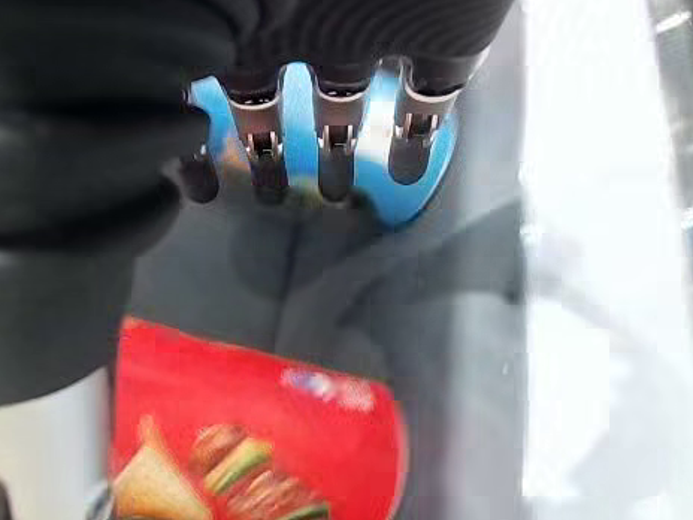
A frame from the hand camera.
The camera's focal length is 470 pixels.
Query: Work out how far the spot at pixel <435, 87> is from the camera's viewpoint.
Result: 4.8 inches
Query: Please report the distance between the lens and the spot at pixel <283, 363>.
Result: 7.6 inches
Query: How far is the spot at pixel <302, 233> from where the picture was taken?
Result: 15.5 inches
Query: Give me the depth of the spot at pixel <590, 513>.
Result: 6.2 inches
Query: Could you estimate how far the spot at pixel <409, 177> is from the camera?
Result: 6.6 inches
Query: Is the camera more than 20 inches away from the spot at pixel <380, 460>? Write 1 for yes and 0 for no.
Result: 0
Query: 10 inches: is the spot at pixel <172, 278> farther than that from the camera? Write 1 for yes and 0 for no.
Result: 1
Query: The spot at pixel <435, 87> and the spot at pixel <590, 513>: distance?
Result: 5.4 inches
